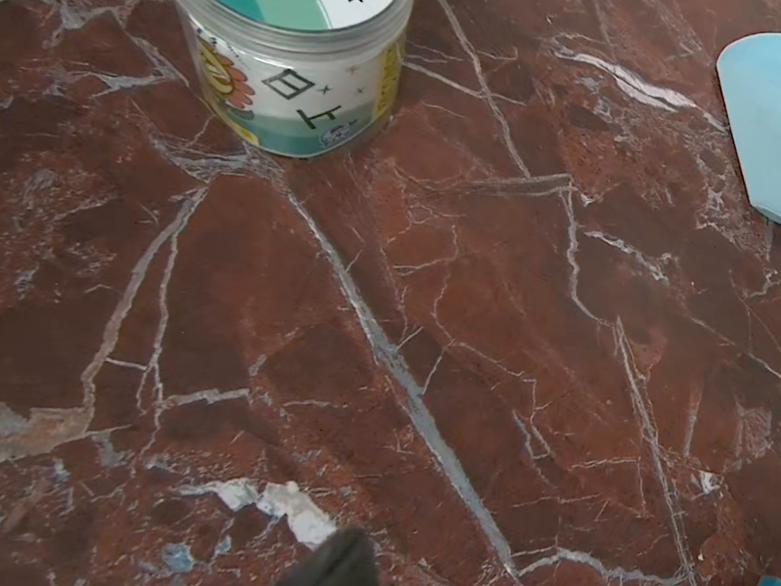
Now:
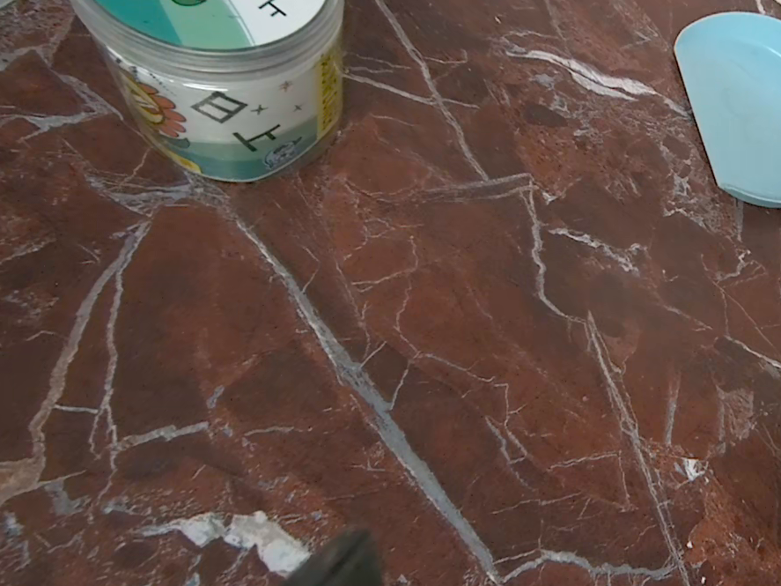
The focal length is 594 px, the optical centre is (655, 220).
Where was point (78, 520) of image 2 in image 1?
[121, 472]
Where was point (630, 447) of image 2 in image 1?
[650, 454]
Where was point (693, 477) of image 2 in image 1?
[708, 490]
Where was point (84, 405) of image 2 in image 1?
[133, 361]
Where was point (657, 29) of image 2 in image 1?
[701, 43]
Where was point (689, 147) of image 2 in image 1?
[725, 163]
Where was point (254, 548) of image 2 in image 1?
[285, 517]
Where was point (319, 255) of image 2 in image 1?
[364, 236]
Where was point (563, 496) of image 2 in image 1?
[582, 496]
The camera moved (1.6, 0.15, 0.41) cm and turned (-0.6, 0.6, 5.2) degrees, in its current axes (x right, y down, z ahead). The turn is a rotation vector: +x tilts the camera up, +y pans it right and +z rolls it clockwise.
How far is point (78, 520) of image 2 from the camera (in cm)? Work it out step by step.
In image 1: (121, 472)
Lens distortion: small, but non-square pixels can throw off triangulation
Depth by eye ~ 20.4 cm
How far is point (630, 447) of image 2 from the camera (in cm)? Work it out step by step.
In image 1: (650, 454)
Lens distortion: small, but non-square pixels can throw off triangulation
Depth by eye ~ 29.7 cm
